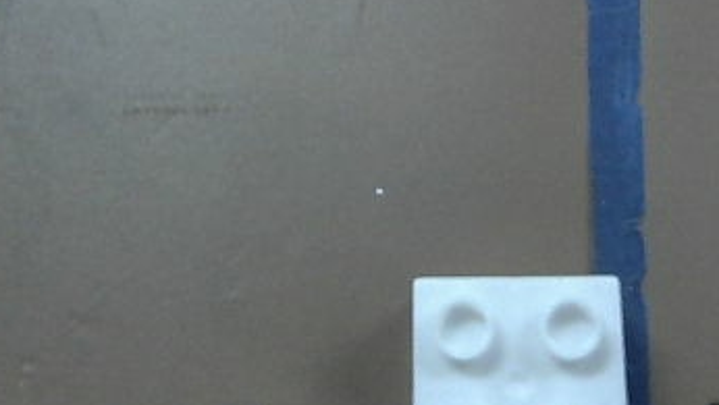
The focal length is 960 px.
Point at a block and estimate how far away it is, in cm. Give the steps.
Pixel: (518, 354)
Endpoints: (414, 387), (624, 387)
Apparent size = 624 - 414 = 210 px
Real size ≈ 3.2 cm
Distance = focal length · real size / apparent size = 960 · 3.2 / 210 = 14.6 cm
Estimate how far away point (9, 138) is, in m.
0.184
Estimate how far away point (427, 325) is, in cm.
14.9
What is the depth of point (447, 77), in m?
0.182
